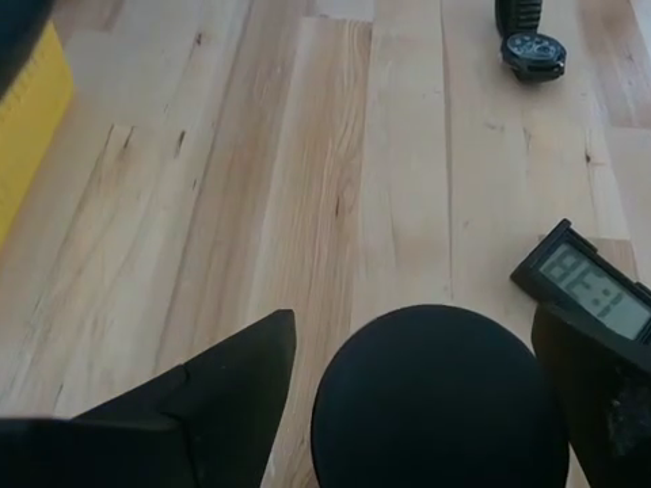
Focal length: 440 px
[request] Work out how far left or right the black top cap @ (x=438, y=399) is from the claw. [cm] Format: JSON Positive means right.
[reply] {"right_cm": 0.1}
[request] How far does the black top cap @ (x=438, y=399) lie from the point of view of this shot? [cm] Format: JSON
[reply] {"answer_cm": 8.2}
